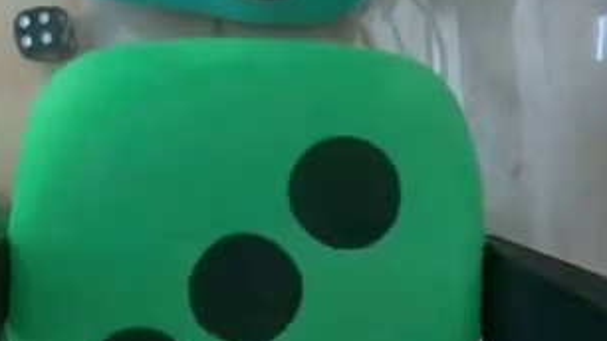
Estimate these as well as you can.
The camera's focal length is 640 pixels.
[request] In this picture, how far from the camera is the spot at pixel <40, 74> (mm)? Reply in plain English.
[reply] The z-distance from the camera to the spot at pixel <40, 74> is 187 millimeters.
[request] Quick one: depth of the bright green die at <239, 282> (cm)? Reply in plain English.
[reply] The depth of the bright green die at <239, 282> is 10.3 centimeters.
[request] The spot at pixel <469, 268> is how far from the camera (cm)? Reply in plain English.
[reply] The camera is separated from the spot at pixel <469, 268> by 10.8 centimeters.
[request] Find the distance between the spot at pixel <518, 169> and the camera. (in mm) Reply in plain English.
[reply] From the lens, the spot at pixel <518, 169> is about 185 millimeters away.
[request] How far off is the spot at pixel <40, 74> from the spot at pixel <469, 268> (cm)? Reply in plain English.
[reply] The spot at pixel <40, 74> lies at a distance from the spot at pixel <469, 268> of about 14.0 centimeters.
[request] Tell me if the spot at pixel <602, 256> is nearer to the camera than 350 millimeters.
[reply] yes
